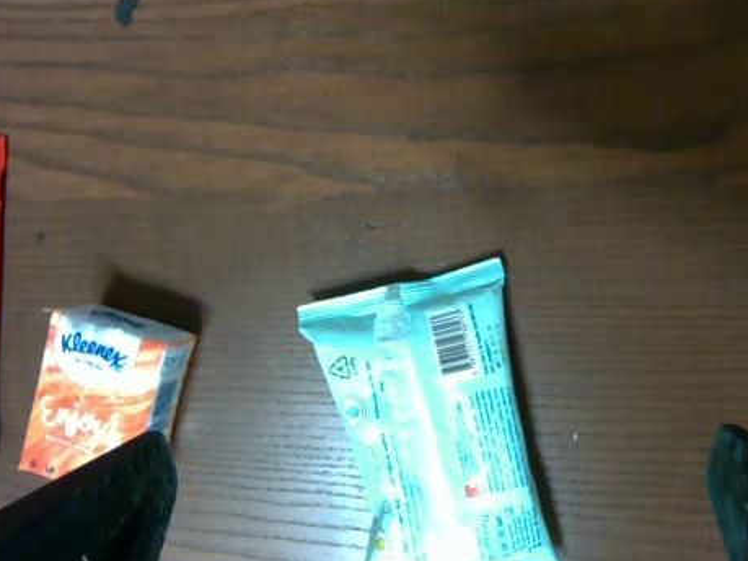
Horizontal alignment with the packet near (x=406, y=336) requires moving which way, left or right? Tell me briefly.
Looks like left.
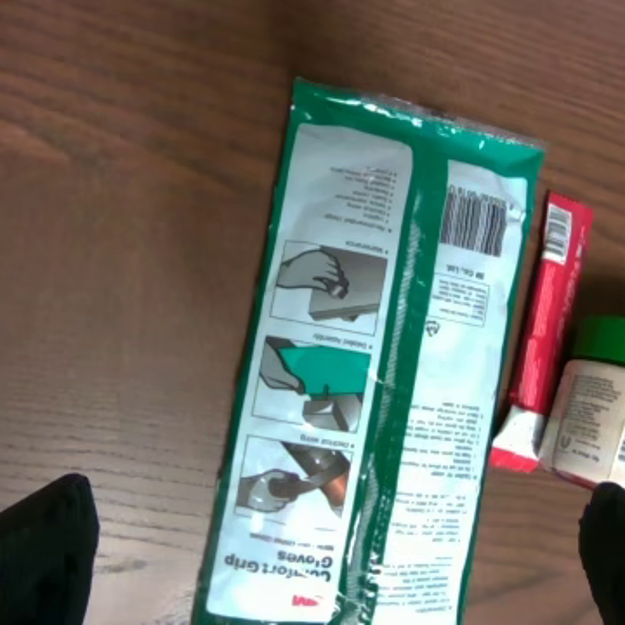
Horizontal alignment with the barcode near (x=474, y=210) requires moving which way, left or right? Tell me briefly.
Looks like right.
